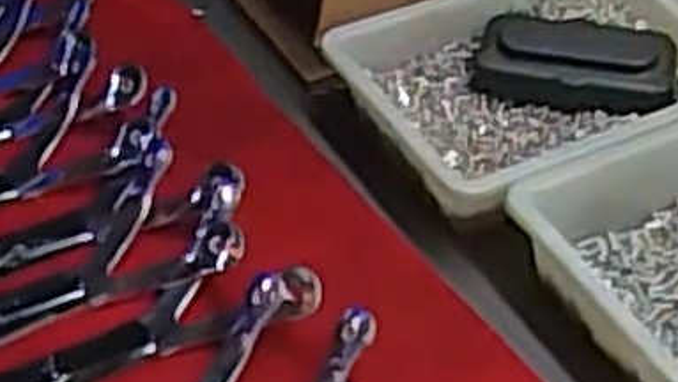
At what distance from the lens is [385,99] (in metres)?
0.701

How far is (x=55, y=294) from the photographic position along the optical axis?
23.84 inches

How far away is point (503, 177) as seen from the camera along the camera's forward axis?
2.041ft

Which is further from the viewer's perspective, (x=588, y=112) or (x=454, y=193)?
(x=588, y=112)

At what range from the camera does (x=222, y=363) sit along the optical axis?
1.897 feet

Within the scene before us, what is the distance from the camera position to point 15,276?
0.610m

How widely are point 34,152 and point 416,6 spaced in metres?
0.230

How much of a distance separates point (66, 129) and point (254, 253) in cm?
14.3

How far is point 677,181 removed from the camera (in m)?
0.666

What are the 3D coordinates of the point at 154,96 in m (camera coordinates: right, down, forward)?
(-0.098, -0.050, 0.664)

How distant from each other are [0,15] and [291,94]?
0.184 metres

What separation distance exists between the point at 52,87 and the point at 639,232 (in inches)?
12.87

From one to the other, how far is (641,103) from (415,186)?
12.8cm

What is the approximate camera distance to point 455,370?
0.570 m

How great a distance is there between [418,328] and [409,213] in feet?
0.334

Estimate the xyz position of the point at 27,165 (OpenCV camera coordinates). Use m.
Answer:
(-0.169, -0.014, 0.673)

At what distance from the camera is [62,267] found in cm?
61.7

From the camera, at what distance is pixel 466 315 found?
617 mm

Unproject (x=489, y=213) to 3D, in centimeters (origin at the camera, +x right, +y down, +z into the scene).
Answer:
(7.5, 1.1, 64.2)
